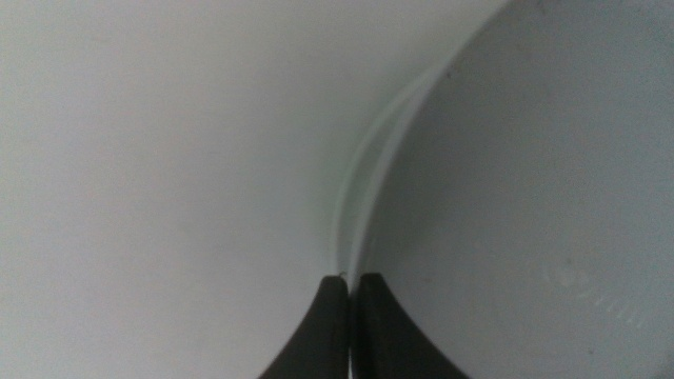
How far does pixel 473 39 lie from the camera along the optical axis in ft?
0.801

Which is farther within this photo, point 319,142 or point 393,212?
point 319,142

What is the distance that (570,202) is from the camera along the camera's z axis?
0.162 m

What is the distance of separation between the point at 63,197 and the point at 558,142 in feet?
0.652

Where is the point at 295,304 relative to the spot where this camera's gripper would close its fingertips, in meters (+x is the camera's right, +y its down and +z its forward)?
(-0.024, 0.026, 0.118)

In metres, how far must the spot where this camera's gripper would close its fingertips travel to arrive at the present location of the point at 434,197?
0.051

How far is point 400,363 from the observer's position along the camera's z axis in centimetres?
7.8

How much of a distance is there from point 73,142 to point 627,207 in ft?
0.722

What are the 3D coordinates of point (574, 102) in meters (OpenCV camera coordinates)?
(0.077, -0.028, 0.155)

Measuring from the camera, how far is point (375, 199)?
0.216 metres

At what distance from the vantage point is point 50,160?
0.206 m

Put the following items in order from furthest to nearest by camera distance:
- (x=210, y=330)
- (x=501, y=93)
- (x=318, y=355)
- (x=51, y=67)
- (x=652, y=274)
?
(x=210, y=330) > (x=51, y=67) > (x=652, y=274) > (x=501, y=93) > (x=318, y=355)

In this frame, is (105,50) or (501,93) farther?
(105,50)

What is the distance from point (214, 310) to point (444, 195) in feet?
0.432

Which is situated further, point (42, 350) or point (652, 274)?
point (42, 350)

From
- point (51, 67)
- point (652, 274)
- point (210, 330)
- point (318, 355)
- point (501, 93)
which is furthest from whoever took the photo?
point (210, 330)

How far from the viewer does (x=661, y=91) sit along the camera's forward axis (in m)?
0.160

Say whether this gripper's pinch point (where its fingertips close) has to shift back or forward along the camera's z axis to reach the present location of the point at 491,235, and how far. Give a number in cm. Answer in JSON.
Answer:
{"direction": "forward", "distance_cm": 3.9}

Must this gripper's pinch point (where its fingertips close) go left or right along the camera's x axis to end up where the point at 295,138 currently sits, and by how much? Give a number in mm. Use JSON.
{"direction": "left", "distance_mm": 23}

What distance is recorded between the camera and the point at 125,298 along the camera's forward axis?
21.8 cm

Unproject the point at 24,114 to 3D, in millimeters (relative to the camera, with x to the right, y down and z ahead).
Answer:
(-131, -32, 201)

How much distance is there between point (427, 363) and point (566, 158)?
0.357ft

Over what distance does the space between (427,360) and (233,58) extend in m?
0.176

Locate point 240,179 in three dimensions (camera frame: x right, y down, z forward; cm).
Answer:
(-4.5, -0.5, 22.5)

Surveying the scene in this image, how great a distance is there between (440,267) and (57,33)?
0.599ft

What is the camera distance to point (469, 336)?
163 millimetres

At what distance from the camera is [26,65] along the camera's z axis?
200 mm
